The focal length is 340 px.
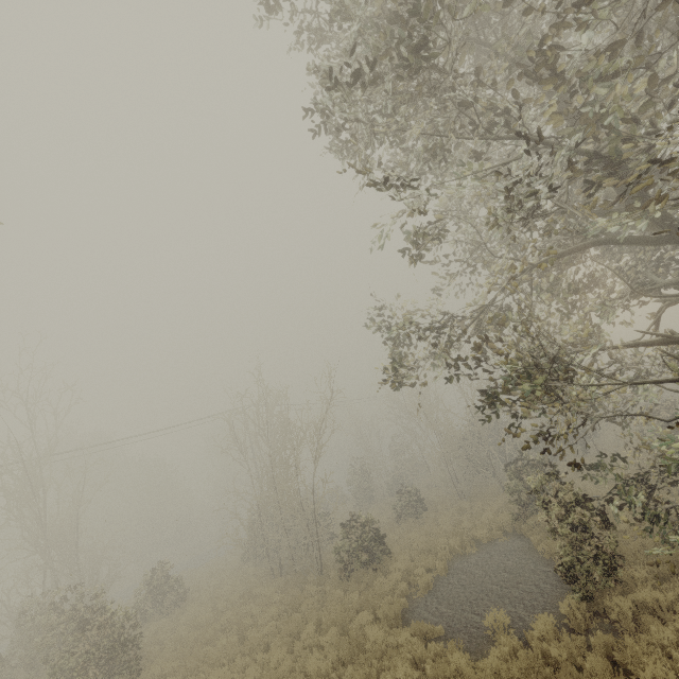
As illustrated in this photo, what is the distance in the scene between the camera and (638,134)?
17.1 feet

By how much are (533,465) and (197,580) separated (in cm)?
2390

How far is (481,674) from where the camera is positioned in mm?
6695

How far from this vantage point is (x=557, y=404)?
6051 millimetres

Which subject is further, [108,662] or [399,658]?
[108,662]

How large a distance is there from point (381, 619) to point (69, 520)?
21.4m

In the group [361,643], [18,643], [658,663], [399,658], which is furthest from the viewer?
[18,643]

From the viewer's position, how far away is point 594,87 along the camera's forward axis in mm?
3807

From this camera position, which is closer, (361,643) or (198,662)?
(361,643)

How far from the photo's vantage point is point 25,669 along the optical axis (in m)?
15.7

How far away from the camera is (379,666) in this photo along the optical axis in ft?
28.3

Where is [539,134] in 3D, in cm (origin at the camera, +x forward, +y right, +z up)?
(414, 244, 250)

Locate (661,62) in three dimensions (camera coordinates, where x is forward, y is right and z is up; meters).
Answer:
(4.75, 4.50, 3.88)

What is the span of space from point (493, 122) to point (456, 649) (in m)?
11.2

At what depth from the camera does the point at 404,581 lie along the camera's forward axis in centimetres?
1343

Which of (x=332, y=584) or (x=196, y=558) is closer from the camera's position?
(x=332, y=584)

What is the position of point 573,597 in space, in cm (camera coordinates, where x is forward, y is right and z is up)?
(801, 552, -609)

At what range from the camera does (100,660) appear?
1205cm

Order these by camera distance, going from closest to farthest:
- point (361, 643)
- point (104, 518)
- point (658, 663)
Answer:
point (658, 663), point (361, 643), point (104, 518)
